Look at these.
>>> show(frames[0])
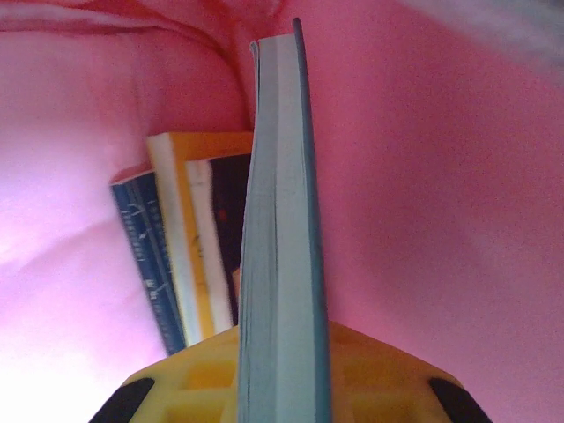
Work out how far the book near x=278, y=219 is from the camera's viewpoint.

I'd say 6.4 cm.

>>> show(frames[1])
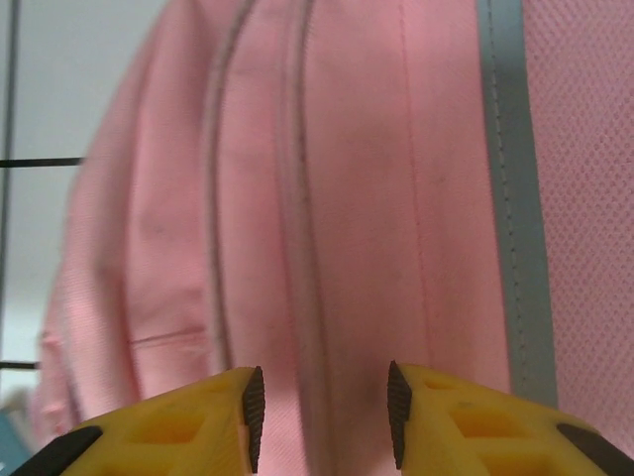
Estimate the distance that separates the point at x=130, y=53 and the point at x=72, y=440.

Roughly 18.9 cm in a straight line.

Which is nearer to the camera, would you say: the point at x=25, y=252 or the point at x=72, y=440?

Going with the point at x=72, y=440.

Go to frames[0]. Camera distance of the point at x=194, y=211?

It's roughly 23.0 cm from the lens.

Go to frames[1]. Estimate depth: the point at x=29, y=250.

Estimated at 19.2 cm.

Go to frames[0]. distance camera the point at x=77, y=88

Roughly 19.1 cm.

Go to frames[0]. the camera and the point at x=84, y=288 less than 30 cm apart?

yes

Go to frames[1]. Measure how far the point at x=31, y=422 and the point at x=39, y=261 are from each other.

Best guess: 7.5 cm.

